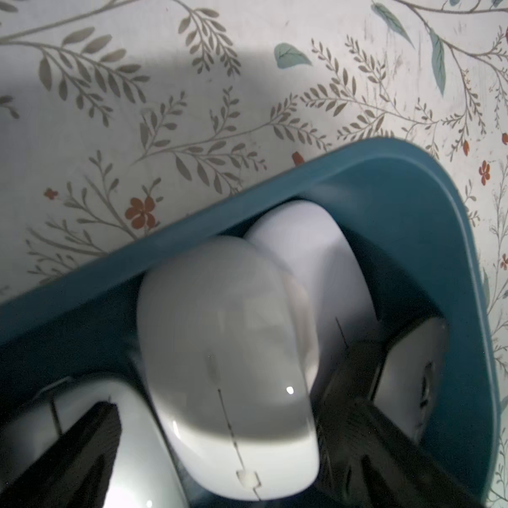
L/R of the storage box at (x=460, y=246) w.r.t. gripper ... Right
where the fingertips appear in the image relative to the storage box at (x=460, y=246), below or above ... Below
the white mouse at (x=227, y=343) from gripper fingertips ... 0.9in
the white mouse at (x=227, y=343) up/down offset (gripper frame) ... 0.8in up
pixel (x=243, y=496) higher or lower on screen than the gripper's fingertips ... Lower
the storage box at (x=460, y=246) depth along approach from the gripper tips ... 1.3in
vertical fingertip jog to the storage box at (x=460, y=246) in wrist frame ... 1.7in up
